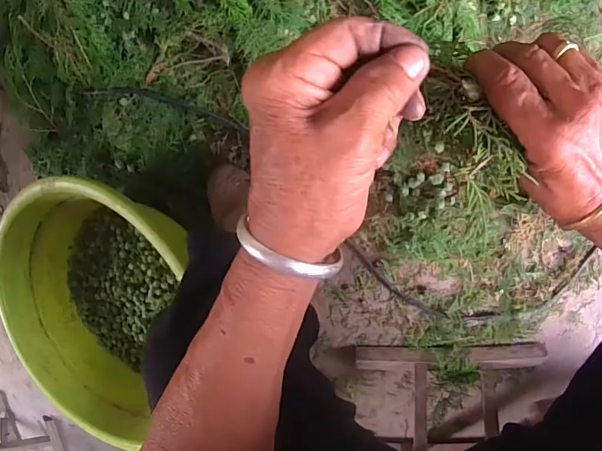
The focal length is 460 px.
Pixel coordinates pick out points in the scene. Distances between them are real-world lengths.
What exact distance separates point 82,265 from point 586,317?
0.905 meters

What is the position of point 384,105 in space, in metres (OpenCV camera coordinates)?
(0.035, -0.051, 0.189)

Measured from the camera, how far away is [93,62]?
607mm

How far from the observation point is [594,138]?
194mm

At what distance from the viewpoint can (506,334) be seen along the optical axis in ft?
2.261

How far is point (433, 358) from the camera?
70.5cm

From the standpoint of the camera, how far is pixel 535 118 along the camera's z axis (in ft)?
0.641

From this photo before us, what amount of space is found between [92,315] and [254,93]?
80.8cm

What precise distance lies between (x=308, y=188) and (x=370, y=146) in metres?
0.031

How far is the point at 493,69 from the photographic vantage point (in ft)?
0.690

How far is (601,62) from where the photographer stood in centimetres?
56.2

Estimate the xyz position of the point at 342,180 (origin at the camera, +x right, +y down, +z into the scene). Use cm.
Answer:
(1.7, -1.8, 19.0)

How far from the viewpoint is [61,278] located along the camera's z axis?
816mm

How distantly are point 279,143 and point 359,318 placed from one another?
59.6 cm

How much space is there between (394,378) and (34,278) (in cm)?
66.7

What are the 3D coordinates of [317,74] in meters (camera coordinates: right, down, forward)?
(0.006, -0.065, 0.191)

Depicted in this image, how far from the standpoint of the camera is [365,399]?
0.775m
